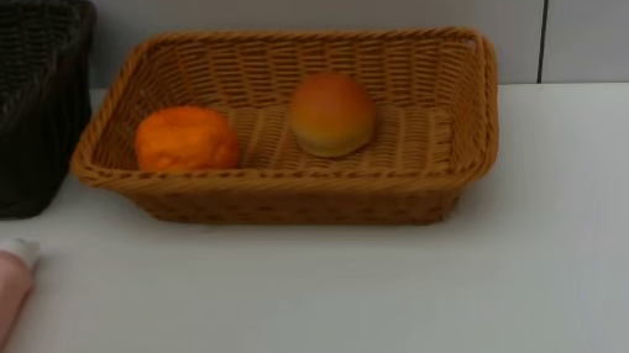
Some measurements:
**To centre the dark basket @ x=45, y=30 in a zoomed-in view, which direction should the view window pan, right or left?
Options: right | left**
left

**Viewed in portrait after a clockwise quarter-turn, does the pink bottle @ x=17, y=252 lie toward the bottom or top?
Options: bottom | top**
top

